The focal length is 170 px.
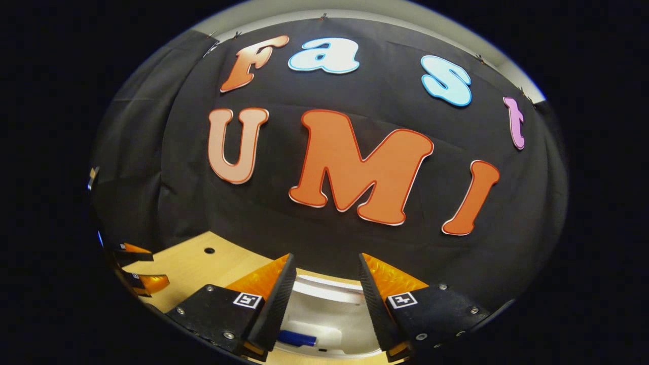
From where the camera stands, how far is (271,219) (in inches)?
19.91

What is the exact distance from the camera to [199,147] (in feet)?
1.635

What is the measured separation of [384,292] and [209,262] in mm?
686

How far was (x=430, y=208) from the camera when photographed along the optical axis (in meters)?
0.380

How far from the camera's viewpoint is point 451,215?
37.1 centimetres

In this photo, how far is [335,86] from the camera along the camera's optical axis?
0.335 metres

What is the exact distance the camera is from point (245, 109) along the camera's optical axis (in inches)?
15.82

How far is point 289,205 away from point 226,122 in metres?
0.385

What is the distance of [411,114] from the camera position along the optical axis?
318 millimetres

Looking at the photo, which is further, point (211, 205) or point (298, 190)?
point (211, 205)

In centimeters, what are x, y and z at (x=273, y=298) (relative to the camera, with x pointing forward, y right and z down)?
(7.1, -3.1, 7.6)

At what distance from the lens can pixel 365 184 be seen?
0.385m

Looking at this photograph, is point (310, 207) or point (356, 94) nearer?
point (356, 94)

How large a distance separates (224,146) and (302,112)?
30.9cm

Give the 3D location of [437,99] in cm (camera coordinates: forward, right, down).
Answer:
(28.6, 29.0, -25.6)

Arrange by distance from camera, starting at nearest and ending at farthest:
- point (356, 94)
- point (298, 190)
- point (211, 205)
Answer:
point (356, 94) < point (298, 190) < point (211, 205)

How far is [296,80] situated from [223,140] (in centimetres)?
32.7

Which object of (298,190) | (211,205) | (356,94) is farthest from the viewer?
(211,205)

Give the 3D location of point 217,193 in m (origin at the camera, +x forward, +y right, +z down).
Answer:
(0.542, -0.432, 0.030)

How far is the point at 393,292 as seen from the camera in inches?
2.91

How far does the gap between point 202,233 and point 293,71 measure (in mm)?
883

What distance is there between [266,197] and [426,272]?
2.215 ft

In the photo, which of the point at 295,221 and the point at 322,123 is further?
the point at 295,221
